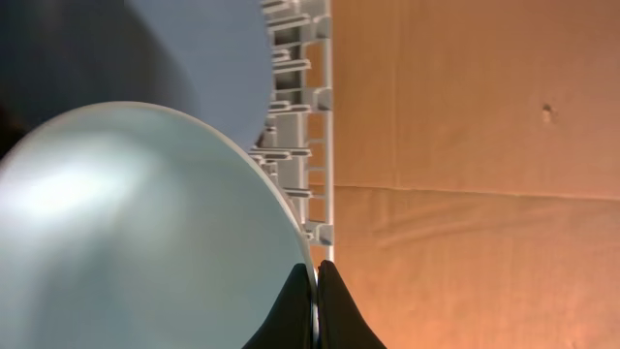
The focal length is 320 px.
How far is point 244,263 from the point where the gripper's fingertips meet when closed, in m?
0.046

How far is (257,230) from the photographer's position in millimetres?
130

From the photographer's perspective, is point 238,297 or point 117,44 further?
point 117,44

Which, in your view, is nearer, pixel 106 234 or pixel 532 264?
pixel 106 234

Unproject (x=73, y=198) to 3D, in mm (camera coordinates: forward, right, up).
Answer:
(127, -95, -10)

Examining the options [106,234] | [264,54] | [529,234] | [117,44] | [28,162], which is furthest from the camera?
[529,234]

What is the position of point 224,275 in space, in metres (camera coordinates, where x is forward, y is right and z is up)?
(0.135, -0.036, -0.044)

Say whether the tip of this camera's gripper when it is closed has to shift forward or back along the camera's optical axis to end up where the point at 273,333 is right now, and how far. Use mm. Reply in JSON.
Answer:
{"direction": "back", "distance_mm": 36}

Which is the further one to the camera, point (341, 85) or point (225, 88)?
point (341, 85)

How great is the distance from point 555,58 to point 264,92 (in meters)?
0.384

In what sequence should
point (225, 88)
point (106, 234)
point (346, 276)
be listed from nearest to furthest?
point (106, 234) < point (225, 88) < point (346, 276)

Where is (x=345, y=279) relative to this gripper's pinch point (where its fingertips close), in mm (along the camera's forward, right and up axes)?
(476, 70, -159)

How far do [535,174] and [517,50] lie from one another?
0.168m

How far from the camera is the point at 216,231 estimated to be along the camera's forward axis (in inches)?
5.26

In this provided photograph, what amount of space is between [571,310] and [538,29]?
0.383 m

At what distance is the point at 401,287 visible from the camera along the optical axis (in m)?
0.530

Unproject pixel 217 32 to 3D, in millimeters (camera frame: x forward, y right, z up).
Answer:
(208, -60, 93)

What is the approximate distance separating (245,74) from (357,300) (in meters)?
0.468

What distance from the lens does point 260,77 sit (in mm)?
254

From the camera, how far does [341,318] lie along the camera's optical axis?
6.5 cm

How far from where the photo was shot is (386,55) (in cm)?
47.6

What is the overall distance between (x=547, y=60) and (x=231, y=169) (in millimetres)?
458

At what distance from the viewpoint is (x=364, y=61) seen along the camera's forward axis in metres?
0.490

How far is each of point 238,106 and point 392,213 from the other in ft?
1.188

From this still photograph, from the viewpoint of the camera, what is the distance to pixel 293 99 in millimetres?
438

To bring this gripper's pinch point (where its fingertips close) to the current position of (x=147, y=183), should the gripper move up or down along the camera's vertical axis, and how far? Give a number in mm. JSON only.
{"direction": "up", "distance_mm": 30}

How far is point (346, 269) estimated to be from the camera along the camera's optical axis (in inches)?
22.30
